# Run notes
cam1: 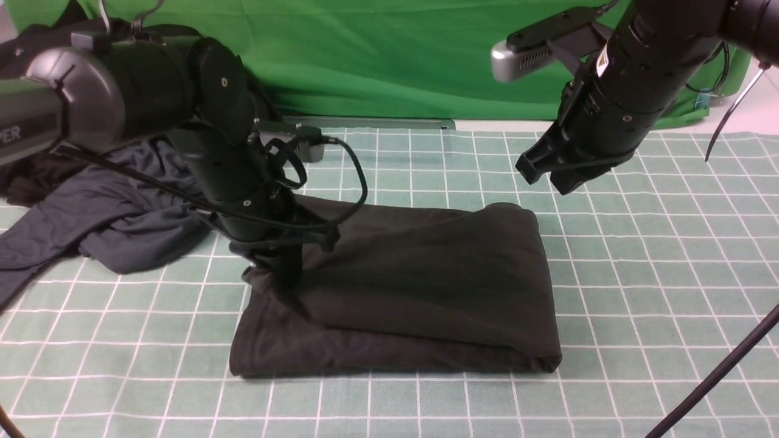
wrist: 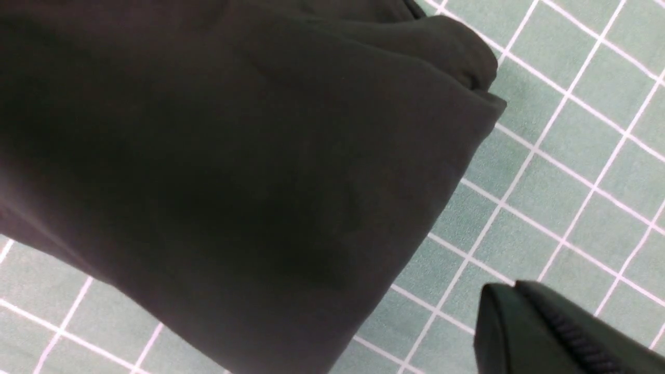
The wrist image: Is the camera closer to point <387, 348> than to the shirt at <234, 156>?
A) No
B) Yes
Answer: A
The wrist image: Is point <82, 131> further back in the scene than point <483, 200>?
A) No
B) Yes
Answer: A
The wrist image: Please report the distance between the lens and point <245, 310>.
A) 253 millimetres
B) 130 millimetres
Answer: A
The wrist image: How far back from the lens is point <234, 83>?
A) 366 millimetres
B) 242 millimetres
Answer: B
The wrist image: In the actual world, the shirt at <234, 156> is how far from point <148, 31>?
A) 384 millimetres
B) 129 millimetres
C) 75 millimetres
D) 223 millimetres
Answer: C
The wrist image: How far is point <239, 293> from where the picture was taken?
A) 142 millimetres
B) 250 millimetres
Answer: B
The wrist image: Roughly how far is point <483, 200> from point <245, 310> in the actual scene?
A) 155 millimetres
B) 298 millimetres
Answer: A
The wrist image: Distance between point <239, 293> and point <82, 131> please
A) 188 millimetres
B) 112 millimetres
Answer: B
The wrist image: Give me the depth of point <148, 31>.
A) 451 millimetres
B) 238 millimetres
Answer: B
